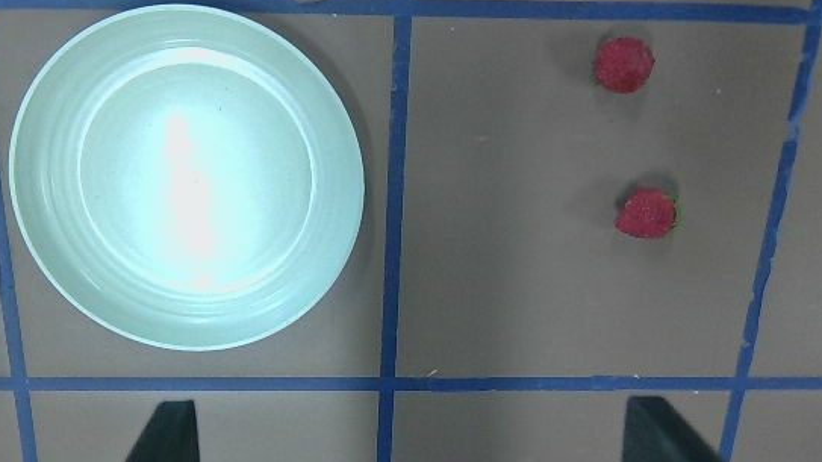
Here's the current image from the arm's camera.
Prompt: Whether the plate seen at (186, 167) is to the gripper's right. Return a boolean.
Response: false

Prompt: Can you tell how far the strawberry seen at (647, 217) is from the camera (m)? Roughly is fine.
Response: 0.41 m

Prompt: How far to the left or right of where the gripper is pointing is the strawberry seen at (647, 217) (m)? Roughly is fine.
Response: 0.15 m right

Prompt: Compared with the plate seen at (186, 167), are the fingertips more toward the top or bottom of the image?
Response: bottom

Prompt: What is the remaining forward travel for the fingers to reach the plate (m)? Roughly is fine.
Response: 0.26 m

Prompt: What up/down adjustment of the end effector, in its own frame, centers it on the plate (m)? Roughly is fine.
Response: 0.03 m up

